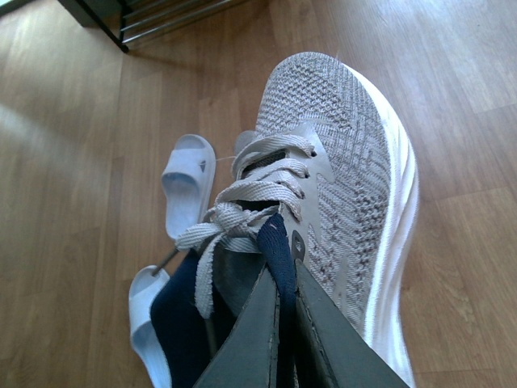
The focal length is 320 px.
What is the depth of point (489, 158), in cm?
52.9
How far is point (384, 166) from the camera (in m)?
0.15
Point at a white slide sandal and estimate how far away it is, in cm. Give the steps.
Position in the image: (187, 177)
Edges: (174, 239), (197, 135)
Span in the image = √((197 − 174)² + (239 − 135)²) = 107 px
True span ≈ 24.0 cm
Depth = focal length × true span ÷ span in the image = 320 × 24.0 ÷ 107 = 71.8 cm
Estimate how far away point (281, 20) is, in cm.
81.1
